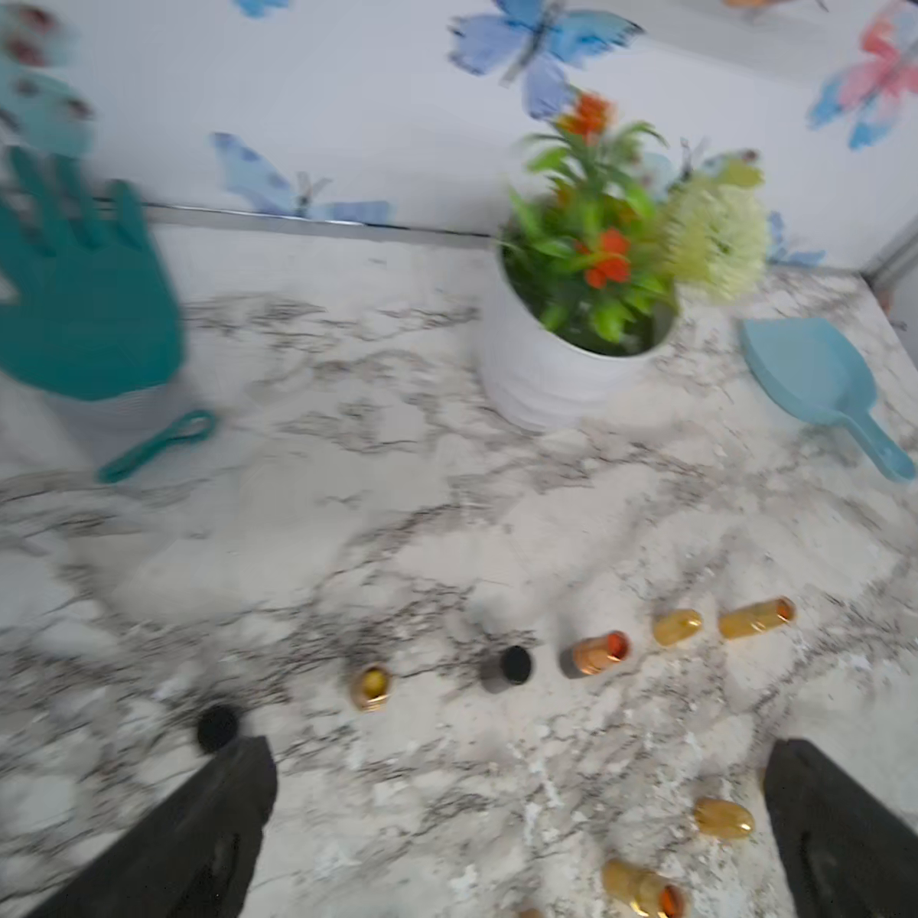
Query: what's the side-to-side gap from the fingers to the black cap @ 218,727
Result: Measured sideways from the fingers, the position of the black cap @ 218,727 is 15.1 centimeters left.
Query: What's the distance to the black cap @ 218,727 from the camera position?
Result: Along the camera's viewing axis, the black cap @ 218,727 is 26.0 centimeters out.
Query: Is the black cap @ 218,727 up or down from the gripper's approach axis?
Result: In the end effector's frame, the vertical direction toward the black cap @ 218,727 is down.
